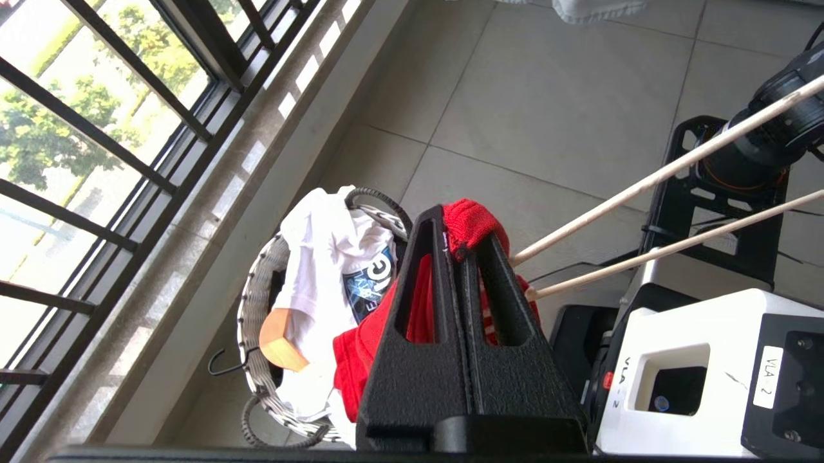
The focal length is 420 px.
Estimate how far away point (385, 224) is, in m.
0.743
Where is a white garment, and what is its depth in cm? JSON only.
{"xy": [342, 265], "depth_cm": 72.8}
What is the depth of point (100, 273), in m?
0.779
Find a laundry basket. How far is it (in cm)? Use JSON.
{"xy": [273, 258], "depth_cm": 76.8}
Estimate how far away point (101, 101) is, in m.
0.700
